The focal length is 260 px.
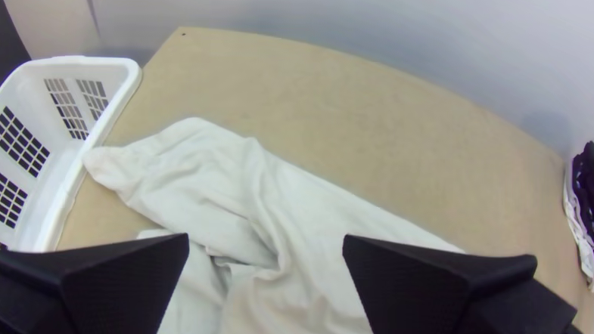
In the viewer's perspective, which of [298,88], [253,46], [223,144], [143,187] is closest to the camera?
[143,187]

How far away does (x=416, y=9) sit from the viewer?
0.42 m

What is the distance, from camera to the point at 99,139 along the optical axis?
248 mm

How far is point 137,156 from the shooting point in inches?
9.38

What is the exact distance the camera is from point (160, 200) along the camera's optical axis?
21.4cm

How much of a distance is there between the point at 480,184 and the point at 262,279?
1.105 ft

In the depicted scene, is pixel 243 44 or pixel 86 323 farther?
pixel 243 44

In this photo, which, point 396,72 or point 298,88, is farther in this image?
point 396,72

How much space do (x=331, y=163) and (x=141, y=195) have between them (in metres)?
0.20

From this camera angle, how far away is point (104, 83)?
338mm

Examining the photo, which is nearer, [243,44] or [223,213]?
[223,213]

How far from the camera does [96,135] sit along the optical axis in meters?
0.24

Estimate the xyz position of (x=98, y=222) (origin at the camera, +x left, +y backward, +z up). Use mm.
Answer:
(202, -207, -57)

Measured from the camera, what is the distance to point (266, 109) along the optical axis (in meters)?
0.32

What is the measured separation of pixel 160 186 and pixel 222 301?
122 millimetres

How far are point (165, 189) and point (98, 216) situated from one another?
8.7 cm

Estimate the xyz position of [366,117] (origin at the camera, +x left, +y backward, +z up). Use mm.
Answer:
(-94, -339, 66)

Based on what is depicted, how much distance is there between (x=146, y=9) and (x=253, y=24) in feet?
0.92

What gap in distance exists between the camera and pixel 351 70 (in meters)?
0.39

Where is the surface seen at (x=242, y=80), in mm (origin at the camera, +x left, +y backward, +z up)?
(72, -339, 119)

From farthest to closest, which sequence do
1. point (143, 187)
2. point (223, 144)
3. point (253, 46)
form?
point (253, 46)
point (223, 144)
point (143, 187)

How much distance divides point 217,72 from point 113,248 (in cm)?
33.1

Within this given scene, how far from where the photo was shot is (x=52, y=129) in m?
0.42
